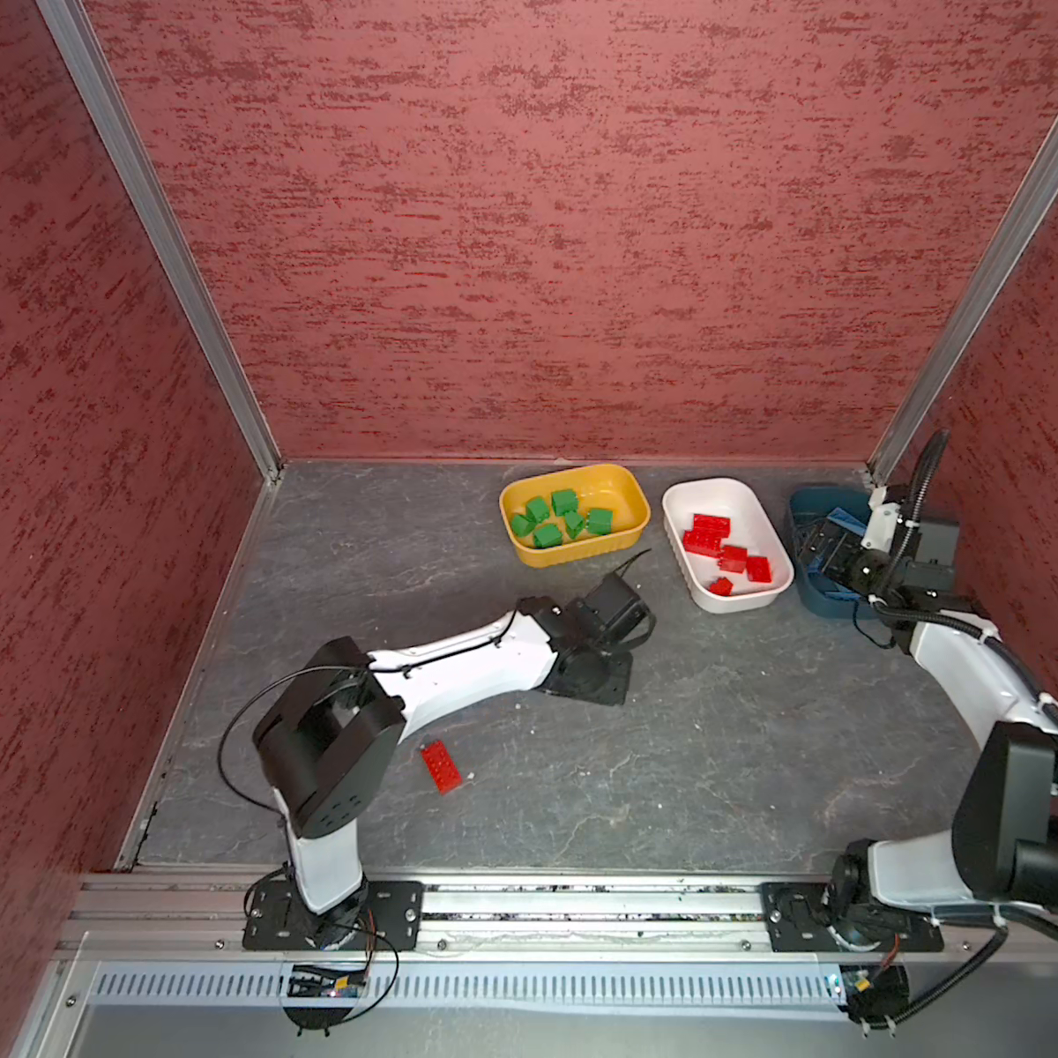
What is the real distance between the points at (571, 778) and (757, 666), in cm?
33.5
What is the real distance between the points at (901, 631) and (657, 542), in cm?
50.1
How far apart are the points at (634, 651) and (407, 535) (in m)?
0.448
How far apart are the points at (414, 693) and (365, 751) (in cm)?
5.6
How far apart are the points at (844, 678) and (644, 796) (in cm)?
35.9
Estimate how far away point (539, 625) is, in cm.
62.0
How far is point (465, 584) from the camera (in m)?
1.074
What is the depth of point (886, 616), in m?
0.661
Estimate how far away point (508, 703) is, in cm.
93.7
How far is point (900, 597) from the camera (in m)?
0.667
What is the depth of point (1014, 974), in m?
0.776
